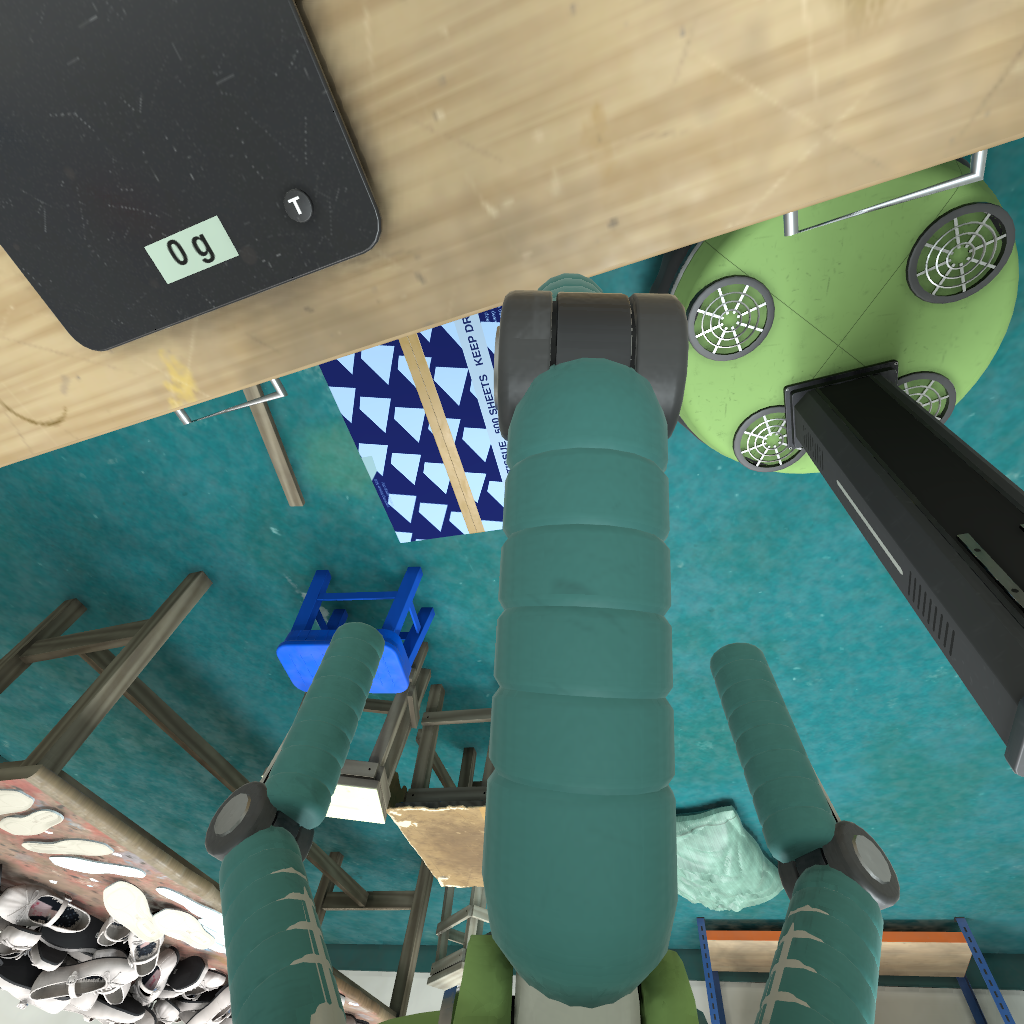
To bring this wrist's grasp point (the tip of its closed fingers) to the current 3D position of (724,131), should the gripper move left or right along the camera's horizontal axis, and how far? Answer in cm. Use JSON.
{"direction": "right", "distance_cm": 10.9}

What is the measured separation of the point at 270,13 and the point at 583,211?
19.2 centimetres

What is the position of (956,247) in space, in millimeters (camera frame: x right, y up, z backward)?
(652, 388, -797)

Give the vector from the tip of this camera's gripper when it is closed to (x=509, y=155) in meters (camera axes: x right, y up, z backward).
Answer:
(-0.011, 0.222, -0.191)

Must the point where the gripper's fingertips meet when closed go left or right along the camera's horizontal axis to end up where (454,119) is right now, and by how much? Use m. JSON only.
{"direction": "left", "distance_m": 0.043}

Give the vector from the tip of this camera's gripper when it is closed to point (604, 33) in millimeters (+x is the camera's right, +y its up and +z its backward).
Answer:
(39, 263, -155)

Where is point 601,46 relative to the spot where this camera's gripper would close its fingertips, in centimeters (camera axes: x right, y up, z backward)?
(3.8, 25.9, -15.8)

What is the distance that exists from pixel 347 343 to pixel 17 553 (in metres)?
2.040

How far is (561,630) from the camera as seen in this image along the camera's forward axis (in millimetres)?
38

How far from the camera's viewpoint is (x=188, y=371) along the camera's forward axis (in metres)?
0.426

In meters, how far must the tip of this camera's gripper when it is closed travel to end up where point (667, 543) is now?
1.396

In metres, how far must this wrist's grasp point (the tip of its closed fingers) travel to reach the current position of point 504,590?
0.089

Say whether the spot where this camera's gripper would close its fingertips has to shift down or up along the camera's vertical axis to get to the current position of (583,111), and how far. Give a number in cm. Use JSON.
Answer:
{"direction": "up", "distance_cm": 23.7}

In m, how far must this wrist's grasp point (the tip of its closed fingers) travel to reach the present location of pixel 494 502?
1.226

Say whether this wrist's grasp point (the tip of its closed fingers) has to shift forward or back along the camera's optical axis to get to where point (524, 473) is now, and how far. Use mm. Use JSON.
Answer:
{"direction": "back", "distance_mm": 87}

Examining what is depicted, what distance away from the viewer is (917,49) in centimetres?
27.6

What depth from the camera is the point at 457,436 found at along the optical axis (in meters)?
1.258

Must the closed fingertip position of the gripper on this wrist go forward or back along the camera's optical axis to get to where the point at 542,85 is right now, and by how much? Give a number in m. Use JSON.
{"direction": "forward", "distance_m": 0.170}

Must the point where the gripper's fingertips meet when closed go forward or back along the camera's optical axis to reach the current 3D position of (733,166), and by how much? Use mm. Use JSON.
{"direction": "forward", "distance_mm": 182}

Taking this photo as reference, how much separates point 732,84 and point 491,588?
1426mm
